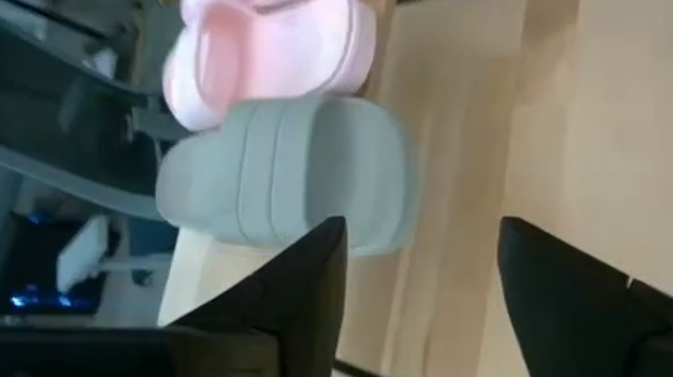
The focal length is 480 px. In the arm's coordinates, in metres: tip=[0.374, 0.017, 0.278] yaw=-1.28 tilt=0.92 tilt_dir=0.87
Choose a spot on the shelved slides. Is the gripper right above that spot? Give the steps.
Shelved slides: at (288, 170)
Where the gripper would land: (633, 314)
Gap right in the image ≈ -0.139 m
Gap up in the image ≈ 0.076 m
Image right, in the arm's axes = (cos(yaw), sin(yaw)) = (cos(-1.28), sin(-1.28)) = (0.287, -0.958)
Image up, in the arm's axes = (-sin(yaw), cos(yaw)) = (0.958, 0.287)
Move = gap right × image right + gap up × image up = -0.139 × (0.287, -0.958) + 0.076 × (0.958, 0.287) = (0.033, 0.155) m
Goal = tip + move = (0.374, 0.017) + (0.033, 0.155) = (0.407, 0.172) m
Distance to move = √(0.033² + 0.155²) = 0.158 m
Lined up (within 0.02 m)? 0.158 ≥ 0.02, so no
